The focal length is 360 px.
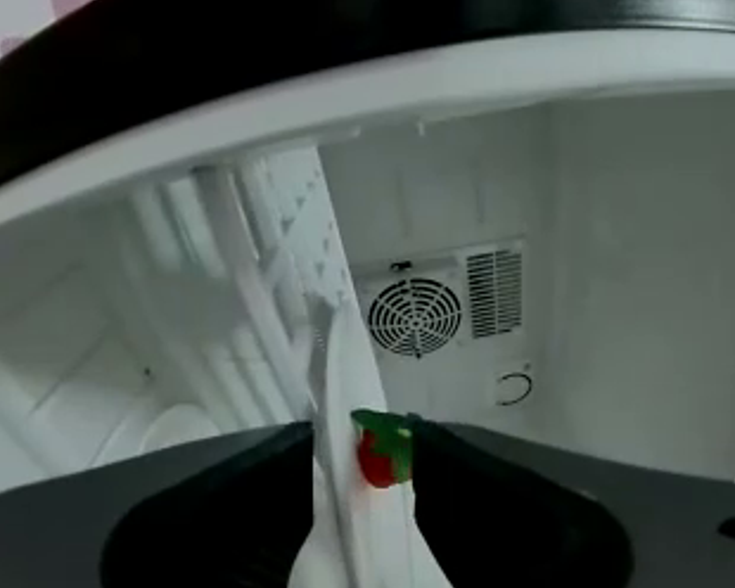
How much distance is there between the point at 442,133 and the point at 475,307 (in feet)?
0.488

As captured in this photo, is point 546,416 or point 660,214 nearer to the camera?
point 660,214

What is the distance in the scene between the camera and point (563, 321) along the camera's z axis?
29.1 centimetres

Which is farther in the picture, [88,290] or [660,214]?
[88,290]

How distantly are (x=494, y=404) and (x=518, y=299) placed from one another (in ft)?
0.429

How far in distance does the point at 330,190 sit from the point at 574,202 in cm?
18.0

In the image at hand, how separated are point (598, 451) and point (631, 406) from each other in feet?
0.240

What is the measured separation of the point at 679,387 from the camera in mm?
161

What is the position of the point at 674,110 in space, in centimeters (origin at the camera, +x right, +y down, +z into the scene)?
(14.4, -8.2, 12.2)

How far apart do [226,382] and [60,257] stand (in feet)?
0.606

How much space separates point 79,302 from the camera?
229 millimetres

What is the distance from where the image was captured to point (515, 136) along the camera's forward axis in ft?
0.751

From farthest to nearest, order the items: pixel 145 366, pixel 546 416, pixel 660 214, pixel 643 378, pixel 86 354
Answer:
1. pixel 546 416
2. pixel 145 366
3. pixel 86 354
4. pixel 643 378
5. pixel 660 214

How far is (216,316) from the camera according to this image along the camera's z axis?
0.908 feet

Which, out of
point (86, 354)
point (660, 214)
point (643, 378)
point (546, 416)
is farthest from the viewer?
point (546, 416)

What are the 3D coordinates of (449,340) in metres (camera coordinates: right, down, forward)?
(0.072, 0.042, 0.314)

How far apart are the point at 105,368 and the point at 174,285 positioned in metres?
0.088

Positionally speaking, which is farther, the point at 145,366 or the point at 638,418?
the point at 145,366

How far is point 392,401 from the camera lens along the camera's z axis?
0.362 metres

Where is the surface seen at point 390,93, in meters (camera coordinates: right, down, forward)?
(0.003, -0.026, 0.041)

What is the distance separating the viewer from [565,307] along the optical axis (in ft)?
0.921

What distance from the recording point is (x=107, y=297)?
259 mm

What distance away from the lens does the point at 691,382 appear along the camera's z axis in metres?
0.151
